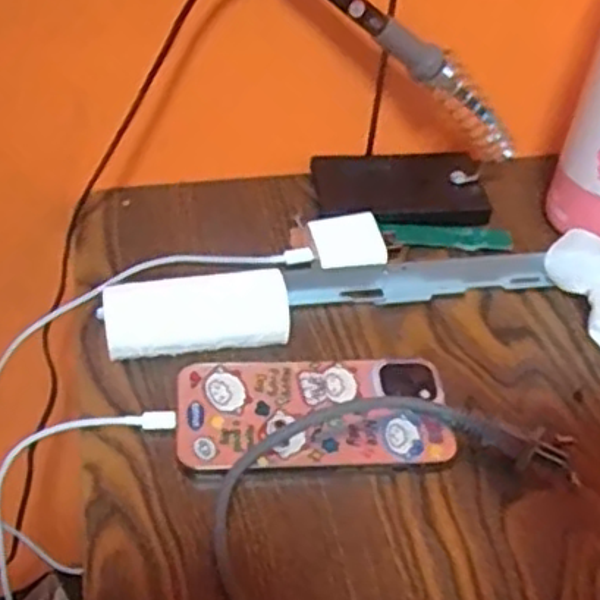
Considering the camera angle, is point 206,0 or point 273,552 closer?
point 273,552

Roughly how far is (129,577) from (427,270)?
0.888 feet

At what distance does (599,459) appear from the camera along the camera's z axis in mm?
451

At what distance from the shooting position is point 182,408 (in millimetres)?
449

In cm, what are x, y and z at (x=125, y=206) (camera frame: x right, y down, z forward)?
(-12.2, -6.5, 58.6)

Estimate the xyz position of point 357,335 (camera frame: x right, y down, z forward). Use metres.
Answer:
(0.034, 0.022, 0.511)

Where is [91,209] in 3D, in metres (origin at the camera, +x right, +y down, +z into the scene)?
(-0.144, -0.063, 0.578)

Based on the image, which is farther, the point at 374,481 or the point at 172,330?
the point at 172,330

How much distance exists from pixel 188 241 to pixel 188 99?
0.313 ft

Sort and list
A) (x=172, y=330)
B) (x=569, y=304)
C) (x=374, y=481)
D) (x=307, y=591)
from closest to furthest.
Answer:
1. (x=307, y=591)
2. (x=374, y=481)
3. (x=172, y=330)
4. (x=569, y=304)

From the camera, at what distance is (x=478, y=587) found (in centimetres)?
39.2

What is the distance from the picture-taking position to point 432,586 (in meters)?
0.39

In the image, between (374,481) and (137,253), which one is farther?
(137,253)

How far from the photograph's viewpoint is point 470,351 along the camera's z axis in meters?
0.50

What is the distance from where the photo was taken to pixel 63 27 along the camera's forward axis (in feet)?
1.75

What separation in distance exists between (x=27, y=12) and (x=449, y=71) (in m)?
0.26

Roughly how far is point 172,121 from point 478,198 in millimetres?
216

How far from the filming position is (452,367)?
48.7cm

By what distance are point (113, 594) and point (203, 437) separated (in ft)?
0.31

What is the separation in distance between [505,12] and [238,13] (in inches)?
6.88

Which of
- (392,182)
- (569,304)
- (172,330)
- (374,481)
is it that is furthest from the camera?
(392,182)

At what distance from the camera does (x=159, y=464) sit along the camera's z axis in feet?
1.43

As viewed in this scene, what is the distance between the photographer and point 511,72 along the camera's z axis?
1.941 ft
